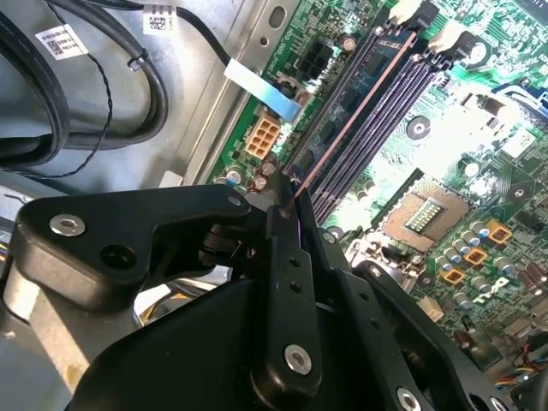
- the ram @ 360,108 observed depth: 0.157 metres.
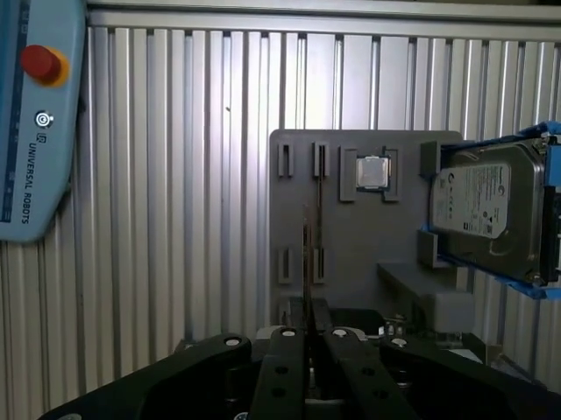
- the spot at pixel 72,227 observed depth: 0.370 metres.
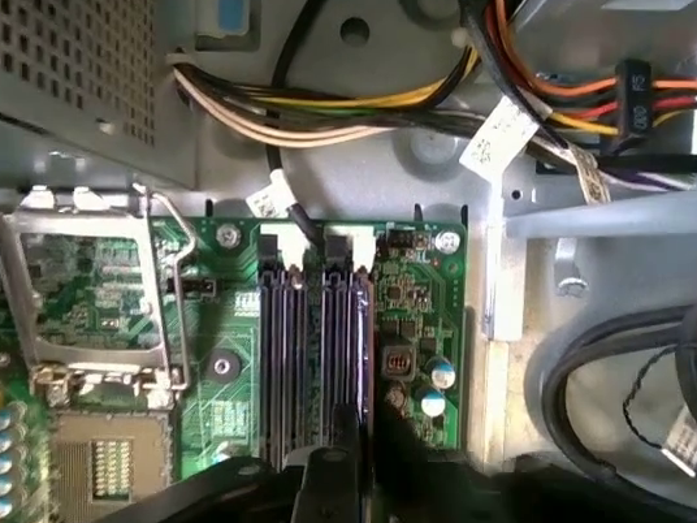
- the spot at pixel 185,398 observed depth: 0.169 metres.
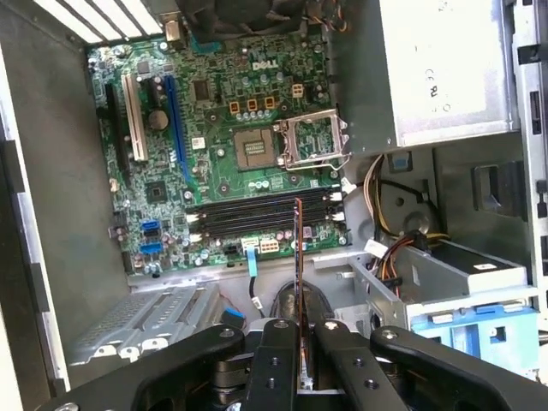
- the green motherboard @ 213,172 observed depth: 0.358 metres.
